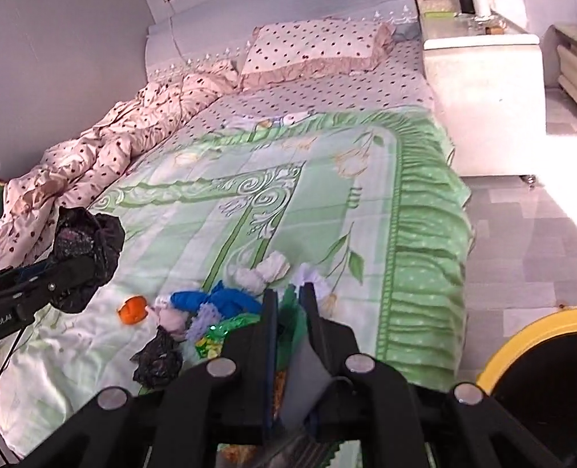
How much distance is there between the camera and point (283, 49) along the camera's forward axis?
5.422ft

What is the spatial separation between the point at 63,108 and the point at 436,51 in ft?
6.944

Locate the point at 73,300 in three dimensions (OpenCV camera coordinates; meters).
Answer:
(-0.154, 0.050, 0.216)

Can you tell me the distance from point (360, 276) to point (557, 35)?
93.26 inches

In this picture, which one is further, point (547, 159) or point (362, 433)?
point (547, 159)

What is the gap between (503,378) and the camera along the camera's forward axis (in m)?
0.294

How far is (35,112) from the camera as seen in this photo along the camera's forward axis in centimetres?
161.7

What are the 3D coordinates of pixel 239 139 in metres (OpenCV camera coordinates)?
(-0.156, -0.302, 1.096)

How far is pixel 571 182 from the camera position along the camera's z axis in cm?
111.4

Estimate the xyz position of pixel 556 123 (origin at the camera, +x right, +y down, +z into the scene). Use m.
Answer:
(1.480, -0.580, 1.443)

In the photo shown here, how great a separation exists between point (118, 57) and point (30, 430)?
2.551 meters

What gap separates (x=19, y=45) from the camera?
1411 millimetres

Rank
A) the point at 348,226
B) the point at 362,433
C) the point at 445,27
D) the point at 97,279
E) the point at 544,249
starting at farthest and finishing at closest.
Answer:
1. the point at 445,27
2. the point at 544,249
3. the point at 348,226
4. the point at 97,279
5. the point at 362,433

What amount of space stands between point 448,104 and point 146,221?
42.64 inches

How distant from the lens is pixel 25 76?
1.504 meters

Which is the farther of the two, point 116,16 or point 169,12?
point 169,12

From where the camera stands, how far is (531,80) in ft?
3.069

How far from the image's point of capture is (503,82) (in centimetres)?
99.0

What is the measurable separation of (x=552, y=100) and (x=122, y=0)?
3.178m

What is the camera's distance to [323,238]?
1.863 ft

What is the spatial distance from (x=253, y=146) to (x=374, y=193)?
0.493 metres

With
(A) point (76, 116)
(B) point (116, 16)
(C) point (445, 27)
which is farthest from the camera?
(B) point (116, 16)

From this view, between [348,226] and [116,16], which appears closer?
[348,226]
